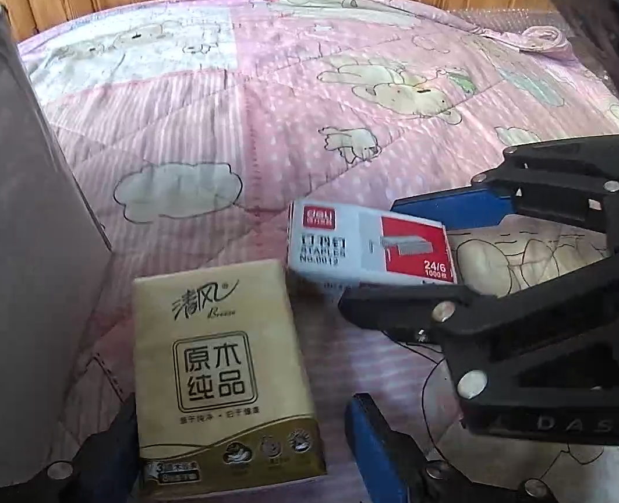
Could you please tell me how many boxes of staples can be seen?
One box
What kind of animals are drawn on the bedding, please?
Cartoon bears or similar animals
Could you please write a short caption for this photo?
Black robotic grippers reach over a pink quilt where a tissue pack and a box of staples lie.
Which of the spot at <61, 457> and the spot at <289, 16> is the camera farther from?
The spot at <289, 16>, by depth.
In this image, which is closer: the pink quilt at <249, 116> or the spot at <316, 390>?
I'd say the spot at <316, 390>.
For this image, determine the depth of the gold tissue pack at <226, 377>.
About 0.090 metres.
